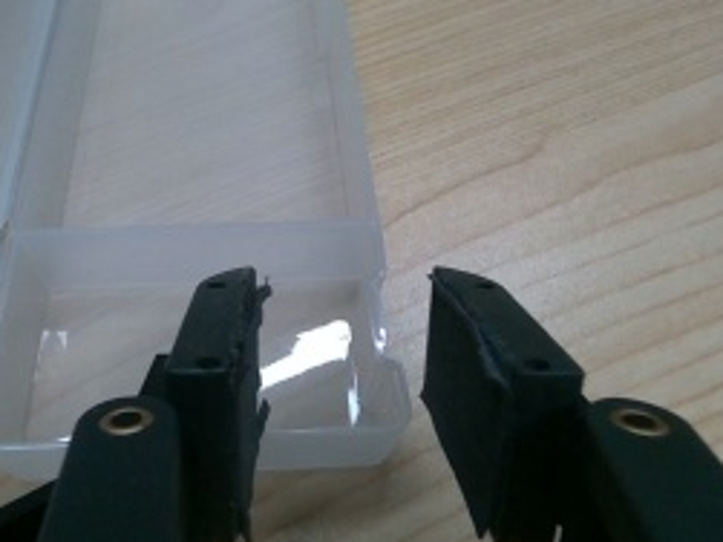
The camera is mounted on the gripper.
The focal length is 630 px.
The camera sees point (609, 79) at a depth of 18.6cm.
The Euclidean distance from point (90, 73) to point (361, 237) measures 9.3cm.
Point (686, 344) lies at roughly 14.0cm from the camera.
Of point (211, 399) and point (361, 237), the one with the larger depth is point (361, 237).
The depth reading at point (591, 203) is 15.9cm.
